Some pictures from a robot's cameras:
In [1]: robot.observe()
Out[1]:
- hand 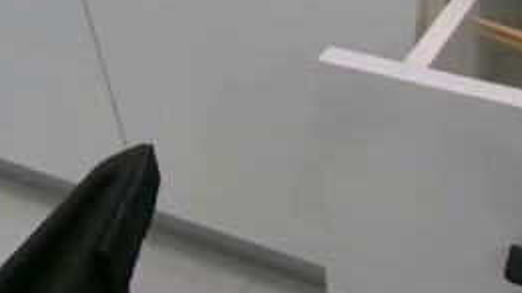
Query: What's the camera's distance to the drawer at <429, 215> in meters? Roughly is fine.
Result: 0.40 metres
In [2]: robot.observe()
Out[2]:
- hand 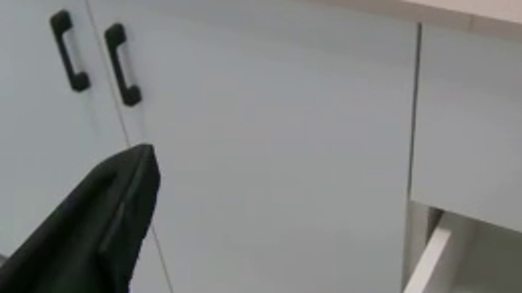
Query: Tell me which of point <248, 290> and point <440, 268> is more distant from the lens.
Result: Point <248, 290>
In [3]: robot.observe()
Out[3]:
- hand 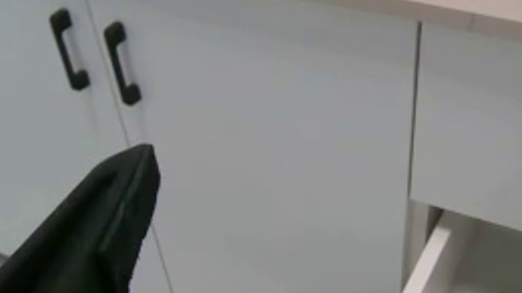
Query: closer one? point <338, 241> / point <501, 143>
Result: Point <501, 143>
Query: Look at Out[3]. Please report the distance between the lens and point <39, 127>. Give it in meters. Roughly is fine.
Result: 0.95 metres
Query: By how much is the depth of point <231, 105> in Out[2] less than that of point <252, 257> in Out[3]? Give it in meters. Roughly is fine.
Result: 0.14 metres
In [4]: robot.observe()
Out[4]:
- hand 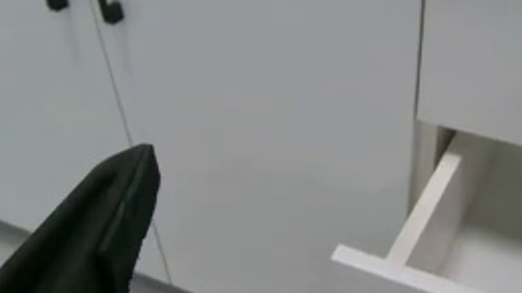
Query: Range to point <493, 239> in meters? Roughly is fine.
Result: 0.71 metres
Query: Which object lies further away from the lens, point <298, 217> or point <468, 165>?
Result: Point <298, 217>
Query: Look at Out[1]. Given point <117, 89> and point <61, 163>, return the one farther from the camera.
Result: Point <61, 163>
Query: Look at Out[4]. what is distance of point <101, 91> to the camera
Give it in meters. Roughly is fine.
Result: 0.84 metres
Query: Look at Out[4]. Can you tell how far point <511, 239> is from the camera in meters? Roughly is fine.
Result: 0.71 metres
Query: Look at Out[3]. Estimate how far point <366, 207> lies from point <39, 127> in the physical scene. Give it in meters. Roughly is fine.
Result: 0.48 metres
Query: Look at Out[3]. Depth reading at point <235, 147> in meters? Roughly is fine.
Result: 0.77 metres
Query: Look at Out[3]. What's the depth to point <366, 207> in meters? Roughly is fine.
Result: 0.72 metres
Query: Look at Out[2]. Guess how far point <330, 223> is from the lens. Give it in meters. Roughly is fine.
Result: 0.77 metres
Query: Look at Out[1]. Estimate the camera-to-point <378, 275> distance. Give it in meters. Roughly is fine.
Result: 0.46 metres
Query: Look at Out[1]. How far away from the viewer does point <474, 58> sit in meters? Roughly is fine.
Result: 0.56 metres
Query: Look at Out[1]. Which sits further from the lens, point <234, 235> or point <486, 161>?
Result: Point <234, 235>
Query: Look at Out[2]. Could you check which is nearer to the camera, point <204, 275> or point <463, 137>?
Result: Point <463, 137>
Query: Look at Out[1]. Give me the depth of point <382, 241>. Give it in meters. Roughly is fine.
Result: 0.44 metres
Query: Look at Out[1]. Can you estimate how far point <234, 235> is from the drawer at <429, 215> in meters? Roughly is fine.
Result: 0.47 metres
